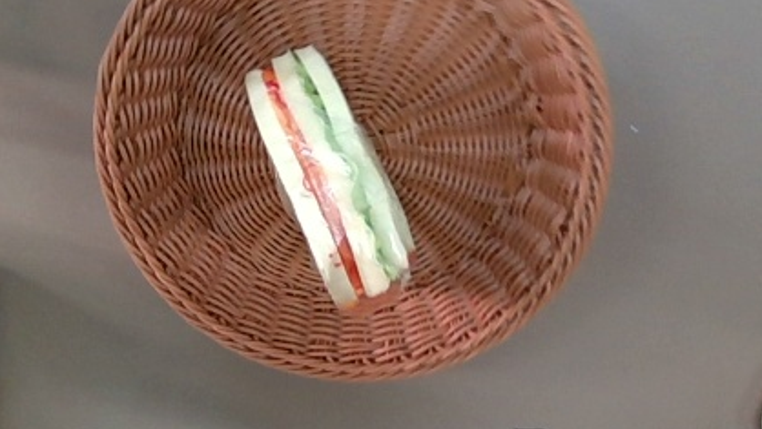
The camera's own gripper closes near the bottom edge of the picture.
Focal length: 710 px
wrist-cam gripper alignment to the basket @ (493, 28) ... right 3.8 inches; up 3.9 inches
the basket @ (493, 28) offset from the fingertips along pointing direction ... 10.8 inches
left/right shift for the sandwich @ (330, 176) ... right 0.1 inches
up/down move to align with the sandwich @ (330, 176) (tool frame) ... up 0.8 inches
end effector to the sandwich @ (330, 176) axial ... 8.4 inches
